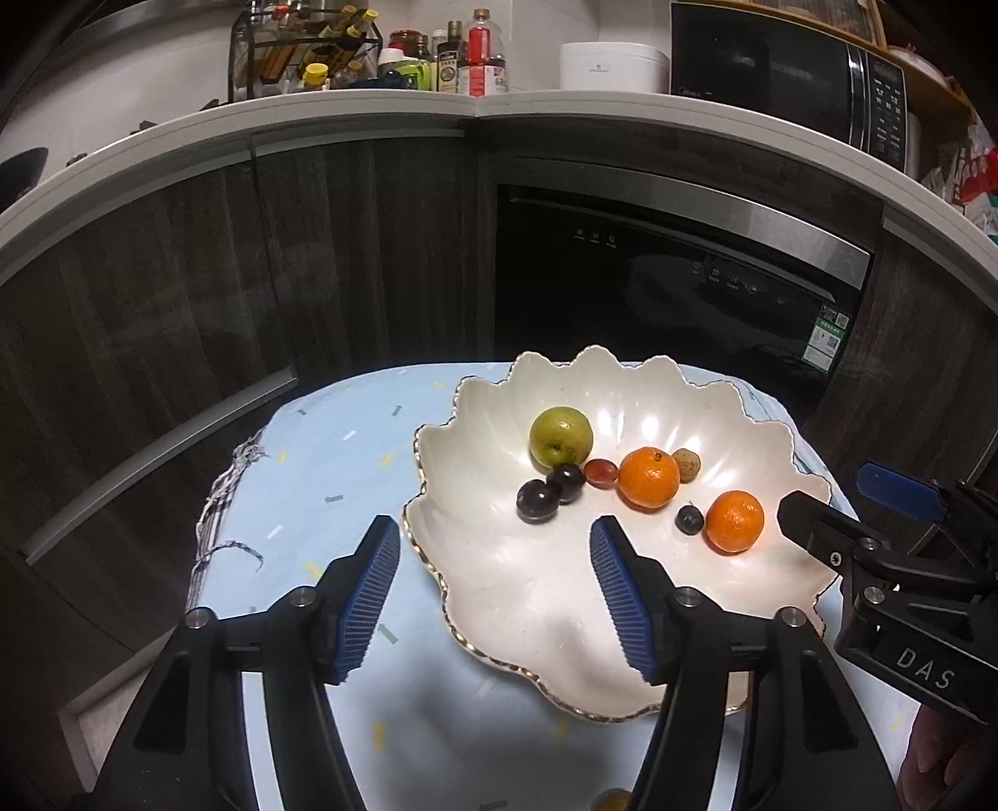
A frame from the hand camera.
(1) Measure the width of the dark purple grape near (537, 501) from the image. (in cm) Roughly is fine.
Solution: 3 centimetres
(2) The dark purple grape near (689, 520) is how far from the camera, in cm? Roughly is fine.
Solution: 24 centimetres
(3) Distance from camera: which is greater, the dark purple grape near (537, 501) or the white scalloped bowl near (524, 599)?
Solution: The dark purple grape
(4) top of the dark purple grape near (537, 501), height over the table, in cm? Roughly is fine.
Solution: 3 centimetres
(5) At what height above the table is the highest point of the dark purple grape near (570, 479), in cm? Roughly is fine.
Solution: 4 centimetres
